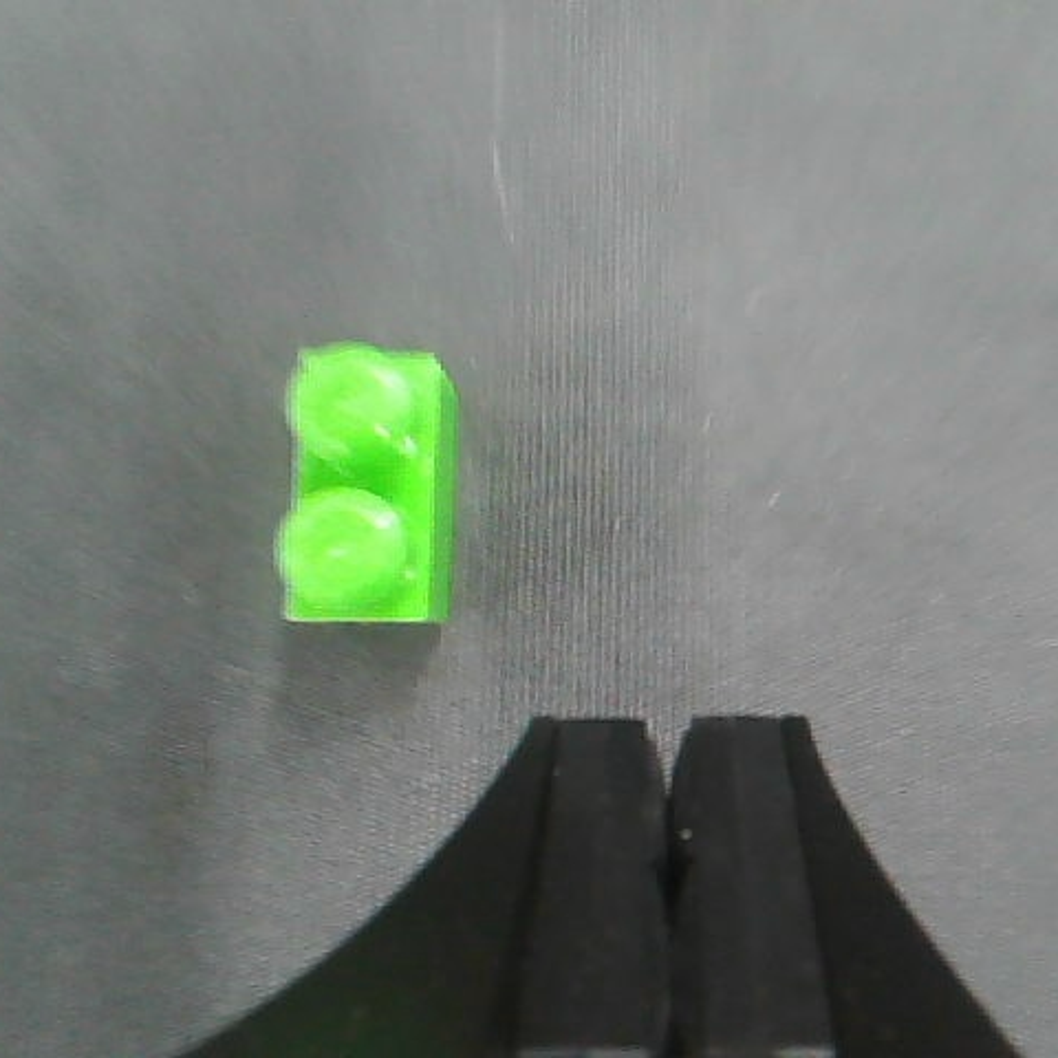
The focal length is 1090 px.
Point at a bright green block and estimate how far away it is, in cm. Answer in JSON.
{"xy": [373, 417], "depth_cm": 24.3}
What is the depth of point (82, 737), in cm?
27.4
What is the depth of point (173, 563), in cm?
28.2
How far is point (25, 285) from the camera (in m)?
0.29
